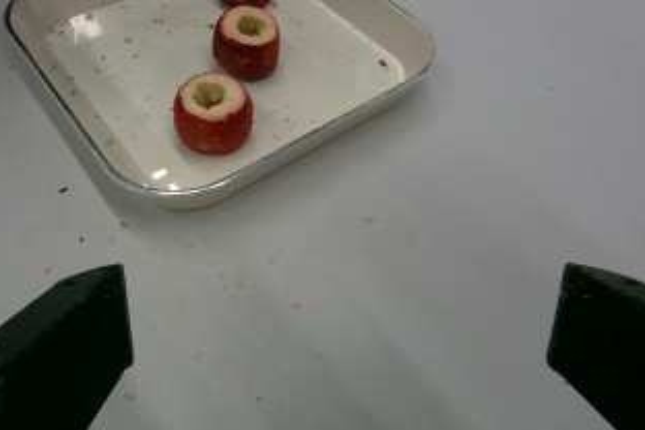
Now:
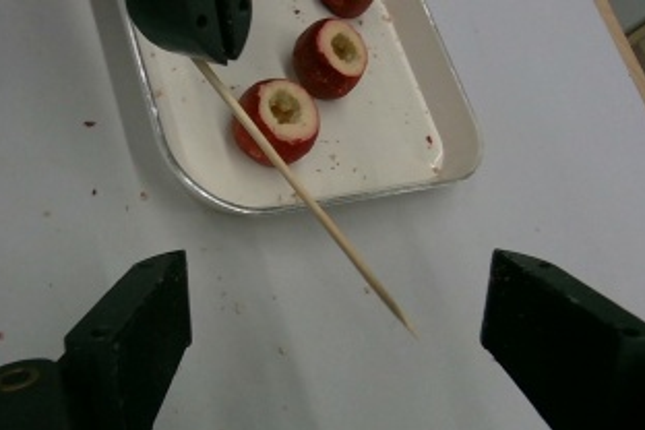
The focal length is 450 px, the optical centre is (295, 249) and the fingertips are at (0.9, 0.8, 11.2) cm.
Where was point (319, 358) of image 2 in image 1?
[339, 298]
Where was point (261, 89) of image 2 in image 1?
[182, 91]
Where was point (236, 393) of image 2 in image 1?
[263, 358]
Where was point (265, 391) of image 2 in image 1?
[292, 346]
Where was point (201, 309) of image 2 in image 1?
[202, 296]
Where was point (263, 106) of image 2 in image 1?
[187, 102]
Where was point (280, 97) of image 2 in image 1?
[204, 90]
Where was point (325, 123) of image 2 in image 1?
[265, 95]
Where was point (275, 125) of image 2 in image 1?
[204, 111]
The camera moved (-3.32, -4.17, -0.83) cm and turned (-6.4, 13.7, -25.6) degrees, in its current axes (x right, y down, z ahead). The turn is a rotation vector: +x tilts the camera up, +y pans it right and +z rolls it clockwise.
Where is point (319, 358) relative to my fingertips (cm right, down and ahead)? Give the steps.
In image 1: (339, 298)
Lens distortion: small
With the camera's turn undone = (339, 298) rotated by (6.4, -13.7, 25.6) degrees = (220, 240)
Disparity in y = 240 - 358 = -118 px
Pixels from centre = 240 - 249 = -9 px
Depth = (focal length * move down - pixels from centre * move ahead) / disparity = (450 * (-4.17) - (-9) * (-0.83)) / (-118) = (-1876.5 - 7.47) / (-118) = -1883.97 / (-118) = 16.0 cm
Right of the camera = (x - centre x) * depth / focal length = (319 - 295) * 16.0 / 450 = 0.9 cm
Down from the camera = (y - centre y) * depth / focal length = (358 - 249) * 16.0 / 450 = 3.9 cm
From the fingertips = (right, down, depth) - fingertips = (0.9, 3.9, 16.0) - (0.9, 0.8, 11.2) = (0.0, 3.1, 4.8) cm
If I closed now, would that point be between the fingertips? no
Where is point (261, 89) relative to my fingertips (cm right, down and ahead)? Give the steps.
In image 1: (182, 91)
Lens distortion: small
With the camera's turn undone = (182, 91) rotated by (6.4, -13.7, 25.6) degrees = (158, -45)
Disparity in y = -45 - 89 = -134 px
Pixels from centre = -45 - 249 = -294 px
Depth = (focal length * move down - pixels from centre * move ahead) / disparity = (450 * (-4.17) - (-294) * (-0.83)) / (-134) = (-1876.5 - 244.02) / (-134) = -2120.52 / (-134) = 15.8 cm
Right of the camera = (x - centre x) * depth / focal length = (261 - 295) * 15.8 / 450 = -1.2 cm
Down from the camera = (y - centre y) * depth / focal length = (89 - 249) * 15.8 / 450 = -5.6 cm
From the fingertips = (right, down, depth) - fingertips = (-1.2, -5.6, 15.8) - (0.9, 0.8, 11.2) = (-2.1, -6.4, 4.6) cm
If I closed now, would that point be between the fingertips? no
